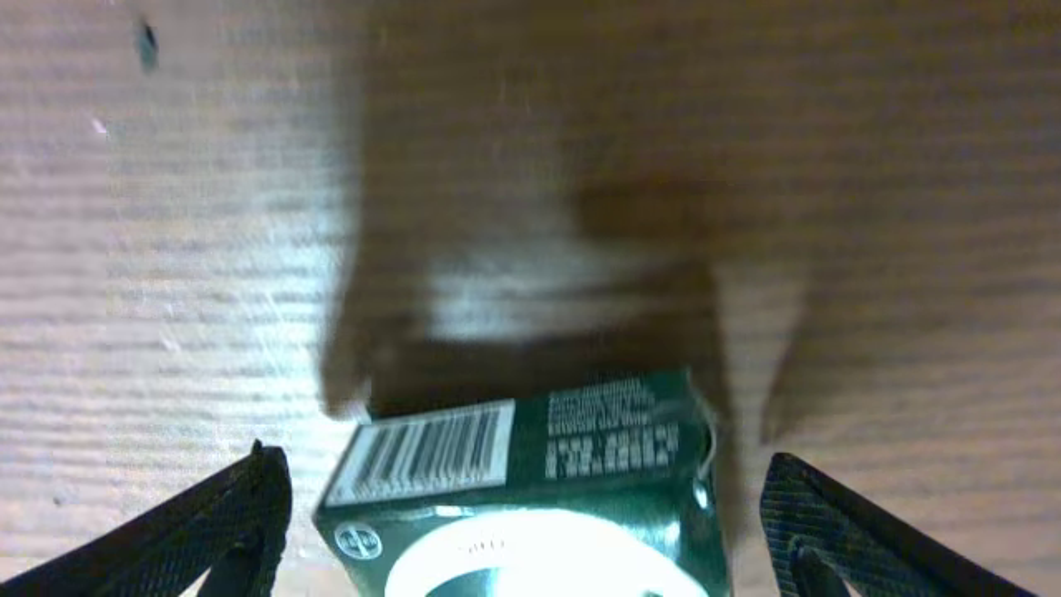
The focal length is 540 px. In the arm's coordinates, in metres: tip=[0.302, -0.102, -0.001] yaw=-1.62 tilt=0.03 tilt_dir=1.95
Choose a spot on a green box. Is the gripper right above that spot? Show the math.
Green box: at (531, 456)
Spot straight below the gripper: (524, 493)
Gap right in the image ≈ 0.001 m
Gap up in the image ≈ 0.016 m
Image right, in the arm's axes = (cos(yaw), sin(yaw)) = (cos(-1.62), sin(-1.62)) = (-0.049, -0.999)
Image up, in the arm's axes = (-sin(yaw), cos(yaw)) = (0.999, -0.049)
Move = gap right × image right + gap up × image up = 0.001 × (-0.049, -0.999) + 0.016 × (0.999, -0.049) = (0.016, -0.002) m
New position = tip + move = (0.302, -0.102) + (0.016, -0.002) = (0.318, -0.104) m
Distance to move = √(0.016² + (-0.002)²) = 0.016 m
Lined up (within 0.02 m)? 0.016 < 0.02, so yes
